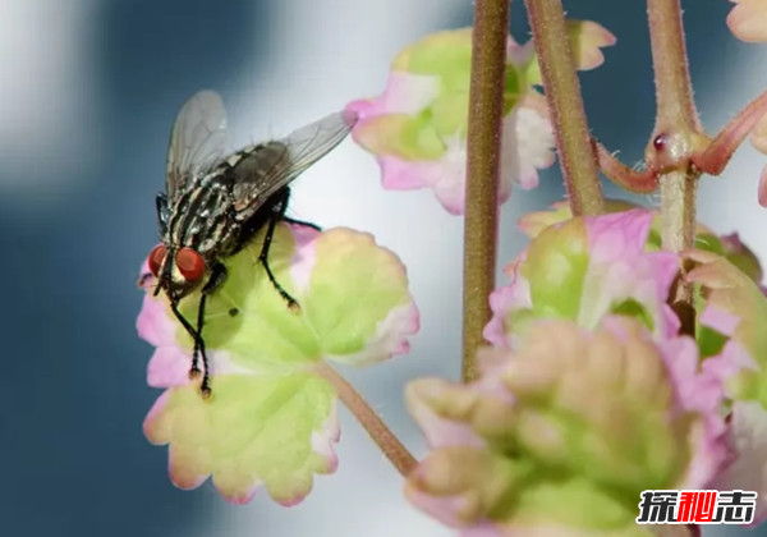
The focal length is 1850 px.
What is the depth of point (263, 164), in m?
0.08
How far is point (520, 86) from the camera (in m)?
0.08
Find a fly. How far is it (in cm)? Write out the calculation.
Position in the image: (225, 203)
Opposite edges: (189, 377), (333, 114)
Apparent span = √((333 - 189)² + (377 - 114)²) = 300 px
Physical span ≈ 1.3 cm
Distance from the camera = focal length × physical span / apparent span = 1850 × 1.3 / 300 = 8.0 cm
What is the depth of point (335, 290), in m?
0.07
